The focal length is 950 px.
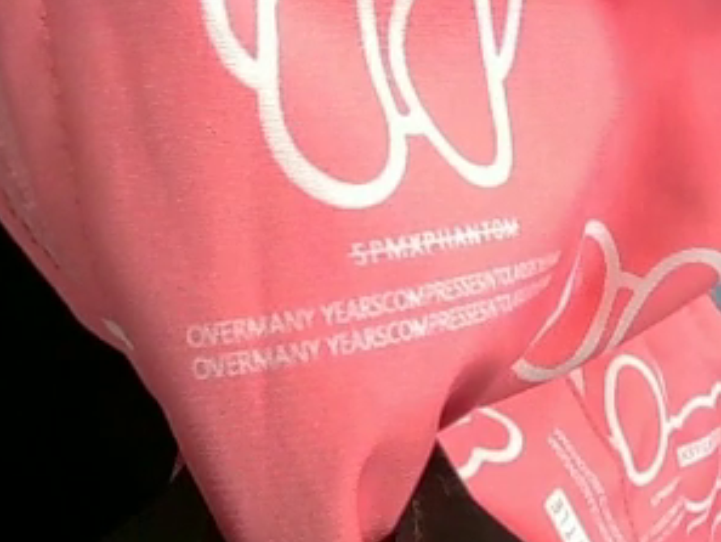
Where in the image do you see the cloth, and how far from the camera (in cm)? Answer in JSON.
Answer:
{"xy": [421, 103], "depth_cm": 10.2}

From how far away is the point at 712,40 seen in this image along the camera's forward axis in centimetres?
13.5

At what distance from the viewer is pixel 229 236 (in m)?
0.09

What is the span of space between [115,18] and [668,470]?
14.0 cm

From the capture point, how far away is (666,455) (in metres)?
0.18

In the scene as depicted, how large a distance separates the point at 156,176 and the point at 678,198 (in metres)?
0.08

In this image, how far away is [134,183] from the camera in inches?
3.39

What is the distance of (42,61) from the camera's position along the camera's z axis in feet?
0.28

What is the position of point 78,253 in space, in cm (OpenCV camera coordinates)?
(-2.6, -0.1, 8.9)

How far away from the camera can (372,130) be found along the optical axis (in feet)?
0.32

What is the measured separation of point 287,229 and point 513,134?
0.112 ft

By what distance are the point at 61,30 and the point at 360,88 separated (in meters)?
0.03

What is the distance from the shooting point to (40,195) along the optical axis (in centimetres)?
8.9

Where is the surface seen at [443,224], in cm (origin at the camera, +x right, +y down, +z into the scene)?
(0.9, -0.5, 10.0)

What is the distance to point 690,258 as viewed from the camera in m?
0.14
